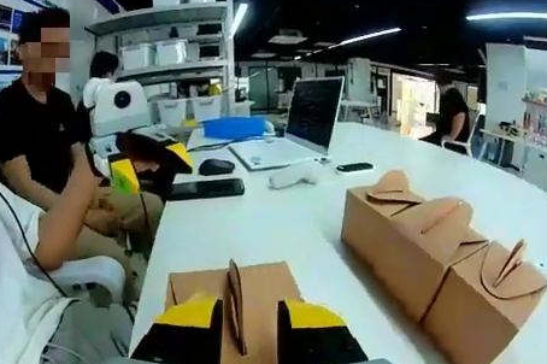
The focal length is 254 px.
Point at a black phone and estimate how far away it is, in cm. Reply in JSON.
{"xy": [206, 187], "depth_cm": 57.0}
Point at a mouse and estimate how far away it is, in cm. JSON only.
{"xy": [218, 166], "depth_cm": 68.2}
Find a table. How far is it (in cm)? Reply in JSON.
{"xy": [257, 228], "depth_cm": 41.1}
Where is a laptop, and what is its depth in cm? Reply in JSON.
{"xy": [300, 123], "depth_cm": 91.3}
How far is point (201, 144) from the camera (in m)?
1.10
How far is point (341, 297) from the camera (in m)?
0.25
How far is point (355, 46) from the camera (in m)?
4.84
